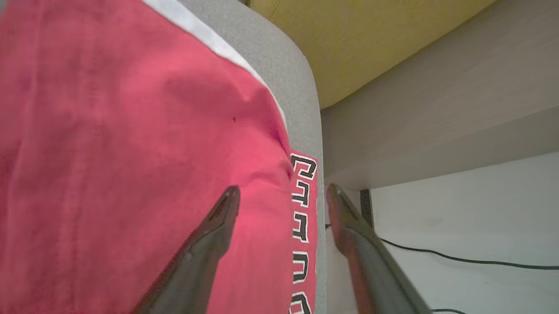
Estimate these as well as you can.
(1) Find how much deeper the surface at (x=382, y=58) is than the surface at (x=491, y=80) in this image. (in cm)
Solution: The surface at (x=382, y=58) is farther by 7.4 cm.
(2) Distance of the surface at (x=414, y=29) from the lens in cm?
Solution: I'd estimate 33.2 cm.
(3) Roughly how far is the surface at (x=414, y=29) from the surface at (x=382, y=58) in the actual scene in cm?
Solution: approx 6.5 cm
(4) How much distance separates the camera from the surface at (x=372, y=52) in cm?
Solution: The camera is 37.5 cm from the surface at (x=372, y=52).
